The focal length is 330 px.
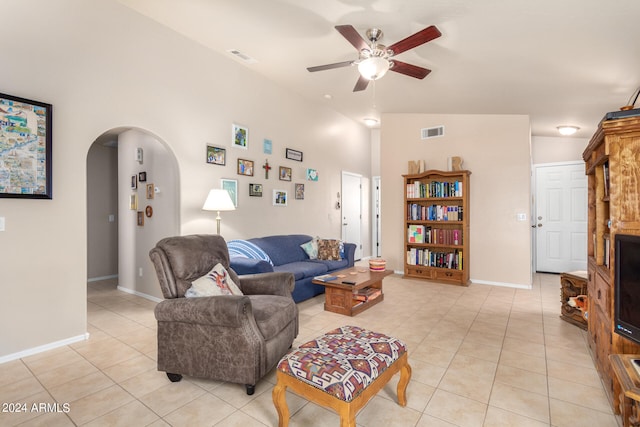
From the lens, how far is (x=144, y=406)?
1.98 m

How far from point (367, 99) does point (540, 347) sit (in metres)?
4.21

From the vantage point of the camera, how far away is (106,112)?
3.21 metres

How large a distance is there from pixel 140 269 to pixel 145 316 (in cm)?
106

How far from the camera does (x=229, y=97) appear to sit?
14.6ft

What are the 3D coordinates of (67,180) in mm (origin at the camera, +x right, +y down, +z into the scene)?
(-2259, -295, 2936)

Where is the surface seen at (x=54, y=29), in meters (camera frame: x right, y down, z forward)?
(-2.30, -1.59, 2.84)

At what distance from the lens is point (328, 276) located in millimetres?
4004

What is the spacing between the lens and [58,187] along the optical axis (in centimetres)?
288

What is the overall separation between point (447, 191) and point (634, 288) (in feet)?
12.7

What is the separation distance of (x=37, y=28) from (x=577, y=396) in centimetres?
487

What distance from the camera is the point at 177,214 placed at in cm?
395

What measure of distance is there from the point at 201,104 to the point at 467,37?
3056mm

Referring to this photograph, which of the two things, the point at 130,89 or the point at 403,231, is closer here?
the point at 130,89

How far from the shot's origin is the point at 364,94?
5246 millimetres

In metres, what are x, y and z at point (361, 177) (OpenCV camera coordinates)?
(0.96, -0.83, 7.57)

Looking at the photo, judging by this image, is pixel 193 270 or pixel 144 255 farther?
pixel 144 255

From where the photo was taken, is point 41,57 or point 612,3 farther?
point 41,57

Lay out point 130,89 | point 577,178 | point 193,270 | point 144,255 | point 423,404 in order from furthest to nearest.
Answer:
point 577,178, point 144,255, point 130,89, point 193,270, point 423,404

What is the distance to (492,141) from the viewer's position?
5219 mm

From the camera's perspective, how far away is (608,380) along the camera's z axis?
2.05 metres

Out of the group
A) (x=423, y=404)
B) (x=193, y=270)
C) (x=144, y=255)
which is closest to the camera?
(x=423, y=404)

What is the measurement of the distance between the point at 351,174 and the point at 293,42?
374 centimetres
